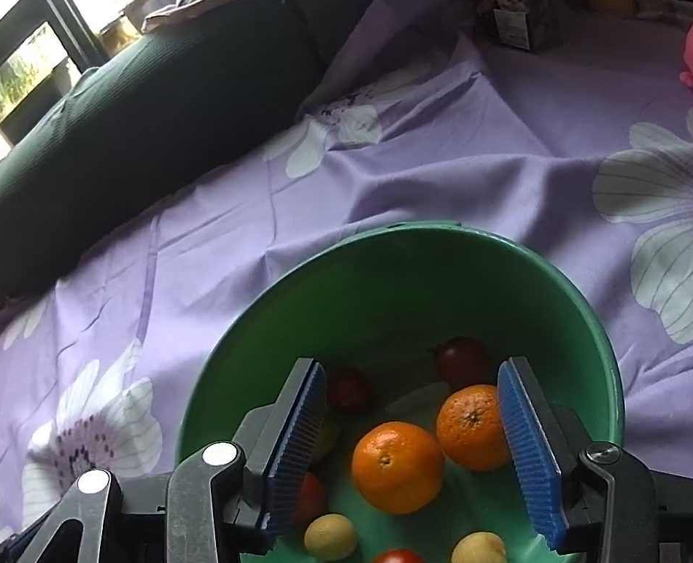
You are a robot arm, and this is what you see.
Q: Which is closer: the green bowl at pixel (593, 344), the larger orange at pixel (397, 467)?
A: Depth-wise, of the green bowl at pixel (593, 344) and the larger orange at pixel (397, 467), the nearer is the green bowl.
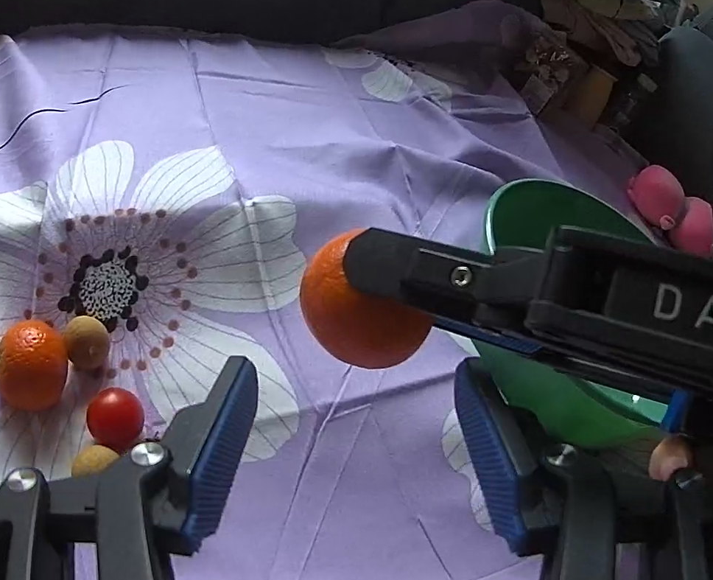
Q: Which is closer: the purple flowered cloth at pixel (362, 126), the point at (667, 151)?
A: Depth-wise, of the purple flowered cloth at pixel (362, 126) and the point at (667, 151), the nearer is the purple flowered cloth at pixel (362, 126).
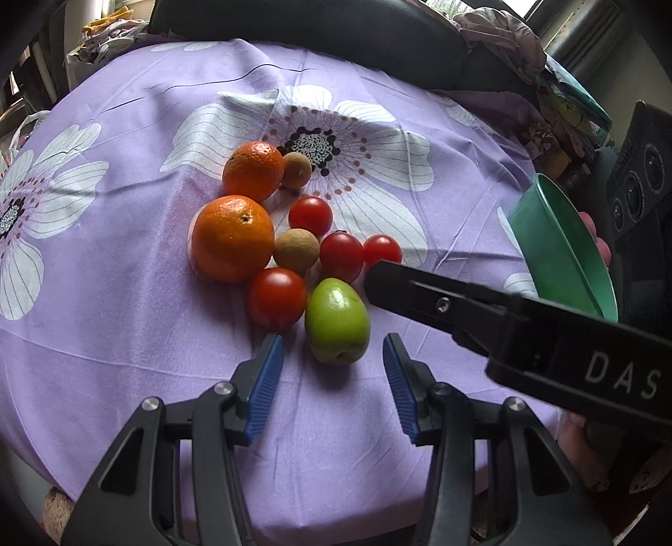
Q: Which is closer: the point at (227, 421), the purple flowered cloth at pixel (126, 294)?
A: Depth-wise, of the point at (227, 421) and the purple flowered cloth at pixel (126, 294), the nearer is the point at (227, 421).
